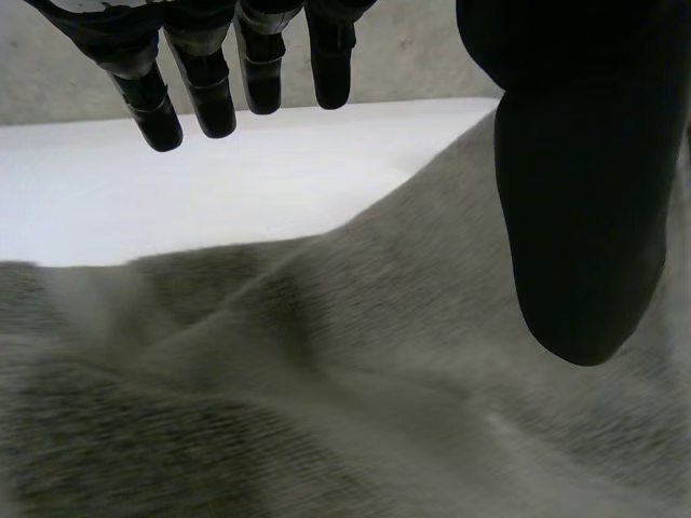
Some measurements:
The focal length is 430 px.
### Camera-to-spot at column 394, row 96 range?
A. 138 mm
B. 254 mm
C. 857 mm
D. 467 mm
C. 857 mm

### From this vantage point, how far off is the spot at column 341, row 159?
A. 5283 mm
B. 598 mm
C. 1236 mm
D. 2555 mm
B. 598 mm

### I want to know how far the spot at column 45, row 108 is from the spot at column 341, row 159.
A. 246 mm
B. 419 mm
B. 419 mm

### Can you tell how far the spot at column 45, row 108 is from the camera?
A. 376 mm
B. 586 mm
B. 586 mm

